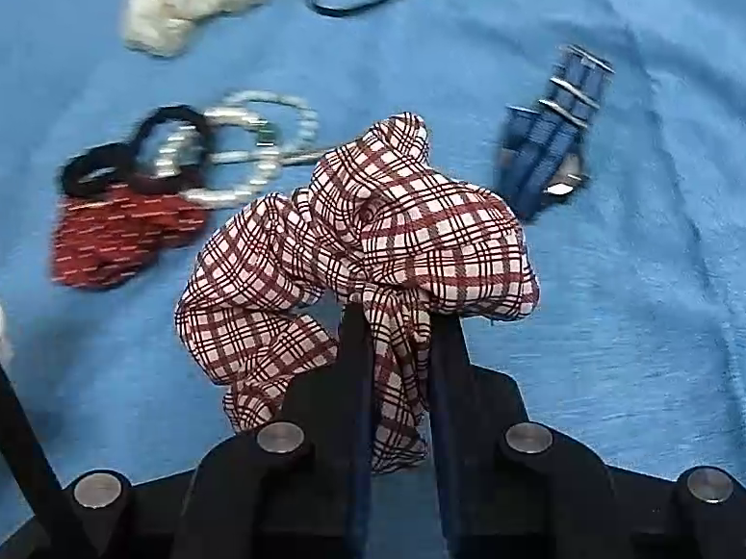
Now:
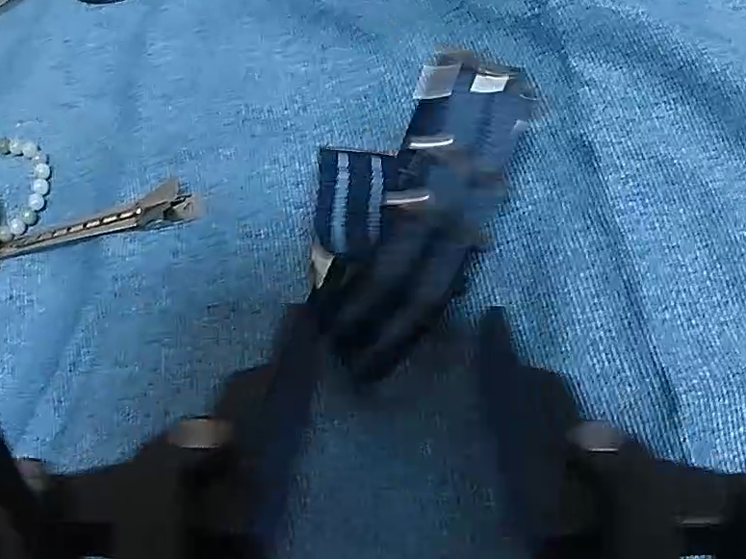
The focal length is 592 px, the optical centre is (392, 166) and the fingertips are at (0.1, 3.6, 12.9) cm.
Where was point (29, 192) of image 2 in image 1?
[300, 128]
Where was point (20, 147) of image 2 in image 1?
[291, 100]
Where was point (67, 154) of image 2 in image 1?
[327, 107]
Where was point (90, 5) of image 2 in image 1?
[325, 17]
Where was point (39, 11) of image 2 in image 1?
[280, 16]
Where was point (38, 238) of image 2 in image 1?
[312, 154]
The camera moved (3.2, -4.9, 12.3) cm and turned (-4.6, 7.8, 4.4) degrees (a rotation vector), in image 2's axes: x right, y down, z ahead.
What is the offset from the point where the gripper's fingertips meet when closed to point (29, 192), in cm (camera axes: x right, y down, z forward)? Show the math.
Same point in image 1: (300, 128)
Lens distortion: too large to triangulate
Depth by eye ≈ 17.8 cm
Right of the camera ≈ -12.7 cm
Down from the camera ≈ 0.9 cm
Offset = (right, down, depth) - fingertips = (-12.7, 0.9, 17.8) - (0.1, 3.6, 12.9) = (-12.8, -2.7, 4.9) cm
Between the fingers? no
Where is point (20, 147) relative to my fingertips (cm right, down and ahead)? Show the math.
Same point in image 1: (291, 100)
Lens distortion: too large to triangulate
Depth by eye ≈ 18.5 cm
Right of the camera ≈ -13.6 cm
Down from the camera ≈ -0.7 cm
Offset = (right, down, depth) - fingertips = (-13.6, -0.7, 18.5) - (0.1, 3.6, 12.9) = (-13.7, -4.3, 5.6) cm
Between the fingers? no
